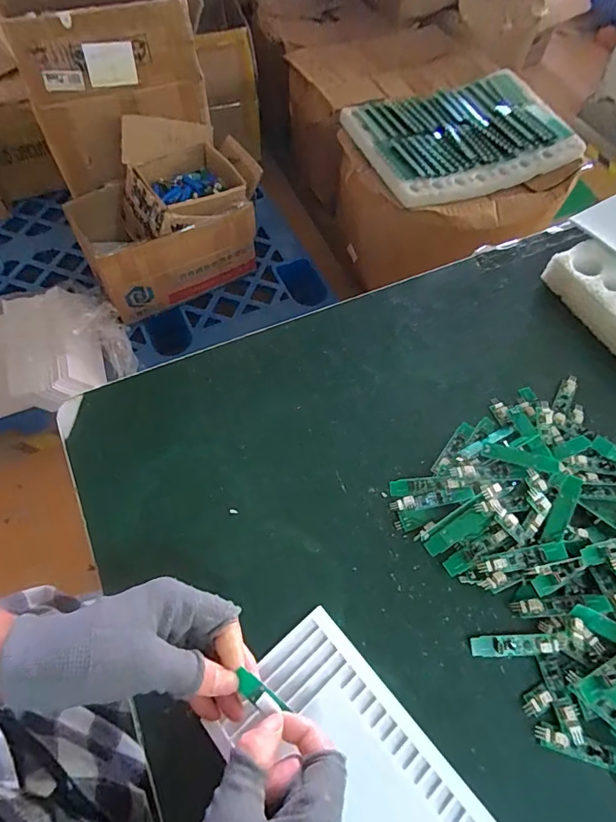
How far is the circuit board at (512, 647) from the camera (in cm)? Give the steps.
Edge pixels: (470, 648), (565, 644)
True size ≈ 7.0 cm
Size in the image = √((565 - 470)² + (648 - 644)²) = 95 px
Focal length ≈ 450 px
Depth = focal length · true size / size in the image = 450 · 7.0 / 95 = 33.2 cm
